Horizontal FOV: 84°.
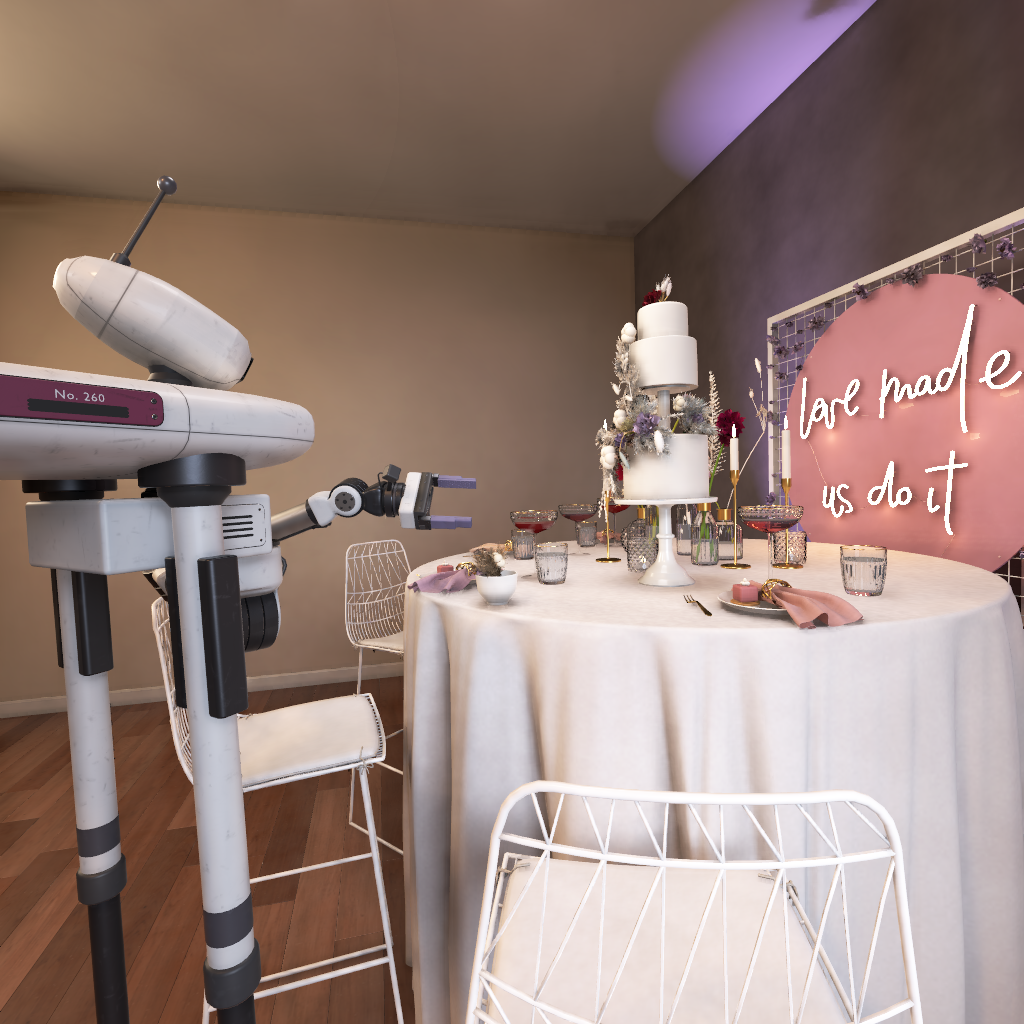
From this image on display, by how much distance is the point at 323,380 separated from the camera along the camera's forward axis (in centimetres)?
388.8

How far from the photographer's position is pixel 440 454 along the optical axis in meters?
4.09

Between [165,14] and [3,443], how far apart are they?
2.74 m

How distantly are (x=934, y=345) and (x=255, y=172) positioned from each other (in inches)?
138.38

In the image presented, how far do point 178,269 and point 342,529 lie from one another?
1.96 meters

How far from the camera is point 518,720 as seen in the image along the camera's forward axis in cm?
108.7

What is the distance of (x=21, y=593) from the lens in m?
3.53

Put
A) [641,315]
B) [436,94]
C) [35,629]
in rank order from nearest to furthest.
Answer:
[641,315] → [436,94] → [35,629]

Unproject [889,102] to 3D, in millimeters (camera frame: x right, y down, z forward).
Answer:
(1462, -1585, 2207)

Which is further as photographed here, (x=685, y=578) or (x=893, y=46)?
(x=893, y=46)

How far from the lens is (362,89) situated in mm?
2652

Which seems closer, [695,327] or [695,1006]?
[695,1006]

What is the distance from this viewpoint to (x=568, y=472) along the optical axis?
14.169ft

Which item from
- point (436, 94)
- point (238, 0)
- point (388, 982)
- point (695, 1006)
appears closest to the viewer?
point (695, 1006)

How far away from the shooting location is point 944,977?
3.064 ft

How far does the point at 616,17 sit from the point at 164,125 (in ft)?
7.36

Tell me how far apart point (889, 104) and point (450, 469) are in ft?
9.77

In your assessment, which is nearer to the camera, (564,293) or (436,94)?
(436,94)

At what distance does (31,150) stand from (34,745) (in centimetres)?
320.5

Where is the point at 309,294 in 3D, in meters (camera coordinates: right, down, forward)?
(-1.366, -1.467, 3.845)

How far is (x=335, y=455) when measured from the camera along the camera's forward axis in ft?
12.88

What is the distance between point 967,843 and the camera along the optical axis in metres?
1.02

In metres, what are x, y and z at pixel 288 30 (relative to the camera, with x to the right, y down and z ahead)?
(-0.901, -1.942, 2.299)
